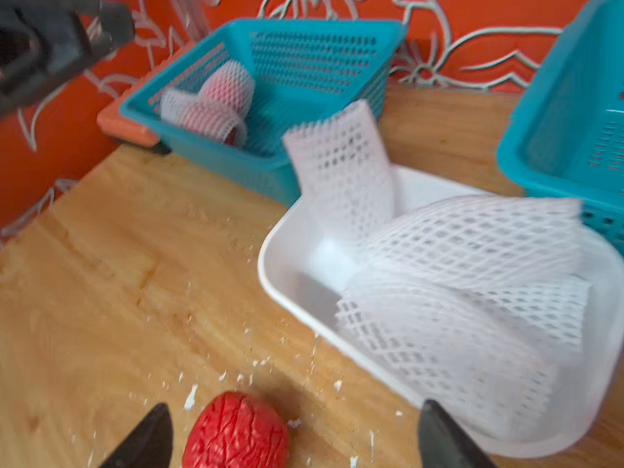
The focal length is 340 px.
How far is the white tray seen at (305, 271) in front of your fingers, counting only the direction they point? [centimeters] 23.5
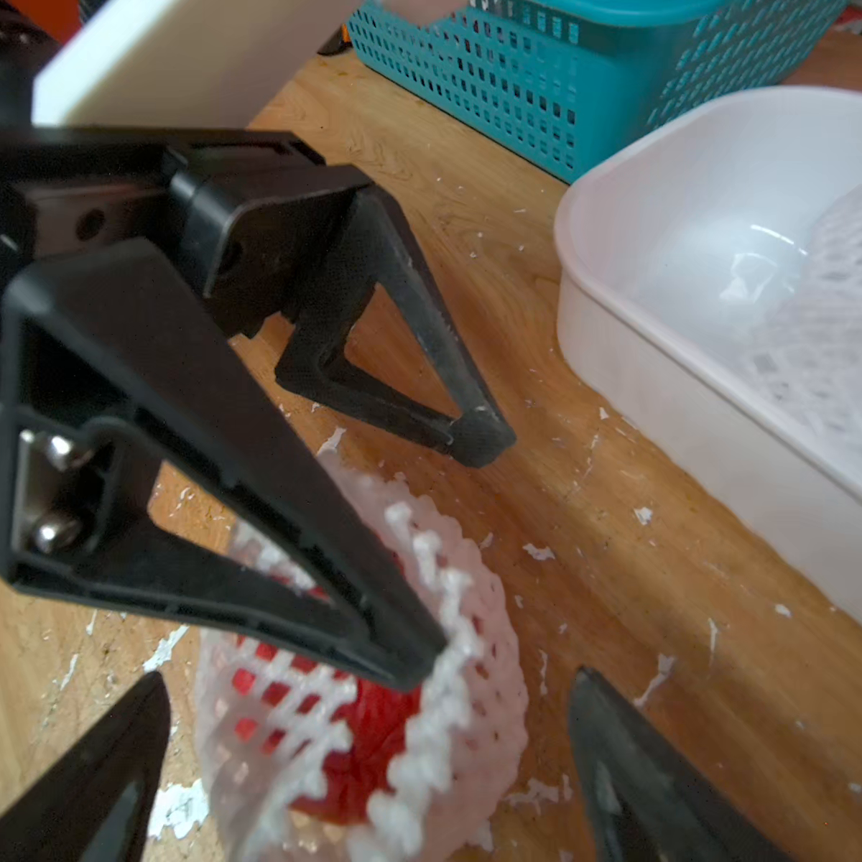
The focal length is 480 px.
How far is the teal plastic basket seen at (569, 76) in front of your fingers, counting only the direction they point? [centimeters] 24.3
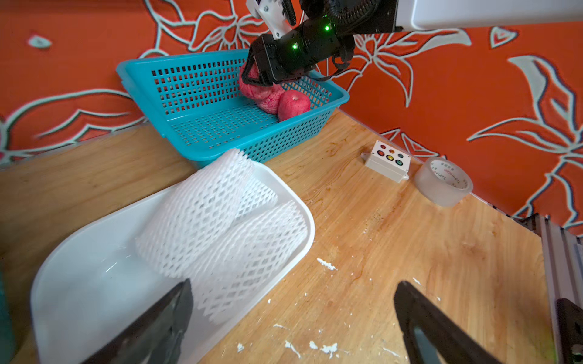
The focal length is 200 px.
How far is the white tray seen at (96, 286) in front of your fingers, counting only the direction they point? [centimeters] 8.1
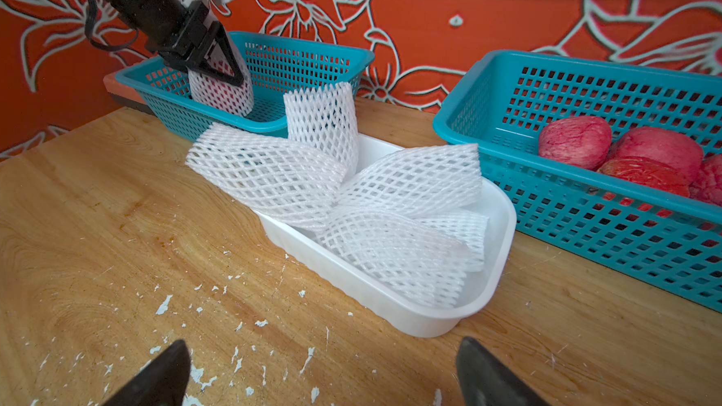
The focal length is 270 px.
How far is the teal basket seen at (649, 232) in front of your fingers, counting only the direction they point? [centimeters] 12.5
